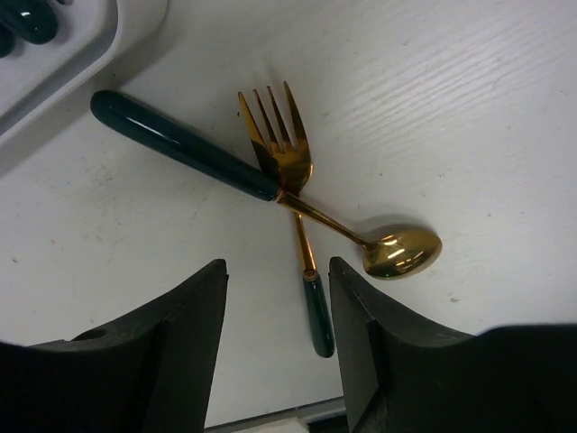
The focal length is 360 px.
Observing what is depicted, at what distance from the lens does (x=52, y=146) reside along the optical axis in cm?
16.1

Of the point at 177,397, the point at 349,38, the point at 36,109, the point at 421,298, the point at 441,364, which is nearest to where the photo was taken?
the point at 441,364

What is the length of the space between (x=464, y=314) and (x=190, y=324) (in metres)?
0.200

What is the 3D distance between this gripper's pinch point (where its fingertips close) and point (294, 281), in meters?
0.068

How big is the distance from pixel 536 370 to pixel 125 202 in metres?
0.183

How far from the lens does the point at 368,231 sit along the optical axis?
0.188 m

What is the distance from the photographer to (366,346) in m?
0.072

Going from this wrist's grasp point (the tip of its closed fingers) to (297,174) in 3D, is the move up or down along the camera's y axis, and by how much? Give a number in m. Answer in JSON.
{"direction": "up", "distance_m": 0.040}

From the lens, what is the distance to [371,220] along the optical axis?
0.184 meters

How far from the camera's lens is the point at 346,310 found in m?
0.099

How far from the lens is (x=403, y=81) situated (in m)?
0.141

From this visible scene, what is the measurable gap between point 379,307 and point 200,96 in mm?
109

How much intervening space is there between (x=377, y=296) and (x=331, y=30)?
9.6cm

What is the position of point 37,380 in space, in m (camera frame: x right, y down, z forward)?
(-0.031, 0.020, 0.043)

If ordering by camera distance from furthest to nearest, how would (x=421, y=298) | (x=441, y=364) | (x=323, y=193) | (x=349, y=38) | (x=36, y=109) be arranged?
(x=421, y=298), (x=323, y=193), (x=349, y=38), (x=36, y=109), (x=441, y=364)

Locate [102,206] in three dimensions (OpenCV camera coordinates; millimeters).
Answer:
(-96, -7, 181)

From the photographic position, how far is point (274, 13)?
0.126 metres

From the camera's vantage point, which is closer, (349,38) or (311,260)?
(349,38)

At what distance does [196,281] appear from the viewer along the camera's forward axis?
0.114m

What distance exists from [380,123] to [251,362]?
0.204m

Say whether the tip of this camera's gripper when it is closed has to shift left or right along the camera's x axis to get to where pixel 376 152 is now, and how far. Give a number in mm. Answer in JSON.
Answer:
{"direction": "right", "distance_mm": 44}

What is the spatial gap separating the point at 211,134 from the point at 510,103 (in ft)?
0.414

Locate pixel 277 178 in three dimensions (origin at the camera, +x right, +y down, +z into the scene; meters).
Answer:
(-0.006, -0.019, 0.164)

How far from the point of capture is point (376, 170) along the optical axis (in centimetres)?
16.6

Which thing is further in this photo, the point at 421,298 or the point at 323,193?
the point at 421,298

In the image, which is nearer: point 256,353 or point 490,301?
point 490,301

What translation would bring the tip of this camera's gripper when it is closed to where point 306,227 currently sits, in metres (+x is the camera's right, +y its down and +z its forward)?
(0.014, -0.015, 0.039)
